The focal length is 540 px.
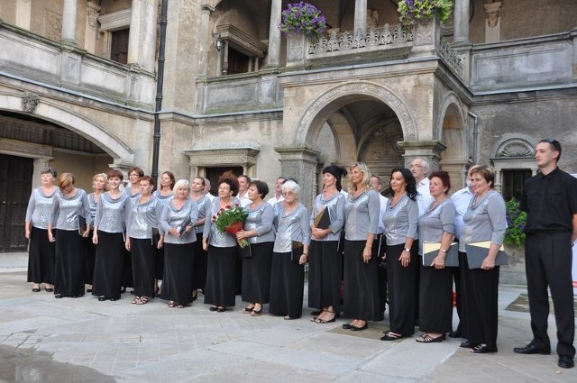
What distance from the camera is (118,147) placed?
14.6 meters

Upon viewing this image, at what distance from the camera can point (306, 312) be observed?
24.4 ft

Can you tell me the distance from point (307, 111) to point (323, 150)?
10.2 feet

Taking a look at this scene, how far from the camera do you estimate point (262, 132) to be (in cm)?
1467

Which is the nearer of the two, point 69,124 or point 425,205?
point 425,205

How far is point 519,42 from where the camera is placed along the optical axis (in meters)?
12.5

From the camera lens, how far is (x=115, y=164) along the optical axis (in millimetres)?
14805

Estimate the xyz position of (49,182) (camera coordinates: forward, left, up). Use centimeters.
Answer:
(835, 370, 14)

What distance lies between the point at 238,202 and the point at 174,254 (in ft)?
3.76

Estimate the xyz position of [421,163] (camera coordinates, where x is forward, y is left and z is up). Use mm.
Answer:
(6898, -1696, 357)

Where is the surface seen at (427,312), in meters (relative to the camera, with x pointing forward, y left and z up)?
(5.74, -1.48, -1.28)

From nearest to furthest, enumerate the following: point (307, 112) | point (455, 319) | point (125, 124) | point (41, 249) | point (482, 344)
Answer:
point (482, 344), point (455, 319), point (41, 249), point (307, 112), point (125, 124)

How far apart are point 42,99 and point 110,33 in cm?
581

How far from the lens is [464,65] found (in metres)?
13.1

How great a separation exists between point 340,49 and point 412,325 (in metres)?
7.39

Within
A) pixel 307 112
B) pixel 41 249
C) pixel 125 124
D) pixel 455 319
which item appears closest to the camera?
pixel 455 319

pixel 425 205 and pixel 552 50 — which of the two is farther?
pixel 552 50

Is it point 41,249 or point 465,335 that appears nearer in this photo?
point 465,335

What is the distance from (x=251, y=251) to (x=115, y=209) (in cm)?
225

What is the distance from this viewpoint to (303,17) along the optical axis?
11742 millimetres

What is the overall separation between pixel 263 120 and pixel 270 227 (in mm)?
7873

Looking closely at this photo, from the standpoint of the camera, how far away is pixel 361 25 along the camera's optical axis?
45.0 ft

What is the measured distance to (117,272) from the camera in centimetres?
795
